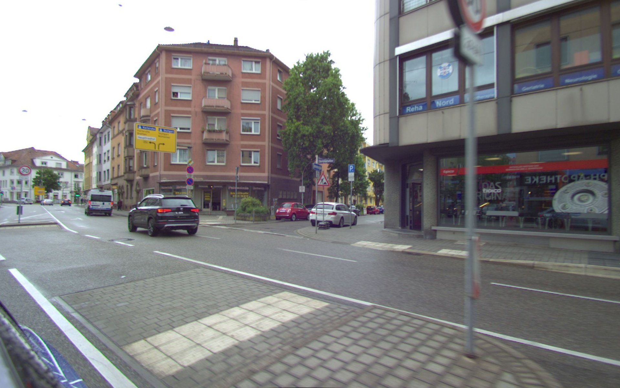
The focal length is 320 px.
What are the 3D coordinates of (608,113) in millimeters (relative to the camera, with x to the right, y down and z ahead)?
(7738, -1948, 8209)

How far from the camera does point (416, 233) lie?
48.2 ft

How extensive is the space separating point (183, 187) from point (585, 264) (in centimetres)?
2855

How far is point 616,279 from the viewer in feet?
23.2

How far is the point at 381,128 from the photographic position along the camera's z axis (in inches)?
490

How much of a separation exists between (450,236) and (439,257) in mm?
2298

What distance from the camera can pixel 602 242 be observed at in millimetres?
9078

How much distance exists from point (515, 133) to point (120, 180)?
168 feet

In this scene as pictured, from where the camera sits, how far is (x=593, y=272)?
291 inches

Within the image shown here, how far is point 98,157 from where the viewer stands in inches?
2405

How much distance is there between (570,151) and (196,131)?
100ft

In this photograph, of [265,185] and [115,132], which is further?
[115,132]

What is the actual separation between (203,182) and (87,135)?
65.1 metres

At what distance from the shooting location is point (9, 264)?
8.81 m

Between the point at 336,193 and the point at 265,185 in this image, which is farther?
the point at 336,193

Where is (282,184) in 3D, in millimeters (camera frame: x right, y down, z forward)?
(-2604, -974, 36828)

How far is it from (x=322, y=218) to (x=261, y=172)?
662 inches

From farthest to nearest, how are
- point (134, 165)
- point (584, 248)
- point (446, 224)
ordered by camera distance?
point (134, 165) → point (446, 224) → point (584, 248)

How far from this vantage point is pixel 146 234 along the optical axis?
12478 millimetres

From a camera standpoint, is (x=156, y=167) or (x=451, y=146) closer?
(x=451, y=146)

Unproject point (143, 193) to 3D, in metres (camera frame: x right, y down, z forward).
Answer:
(-18.83, 0.03, 37.45)

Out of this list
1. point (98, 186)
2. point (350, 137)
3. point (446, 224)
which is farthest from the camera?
point (98, 186)

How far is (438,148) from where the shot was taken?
11652mm
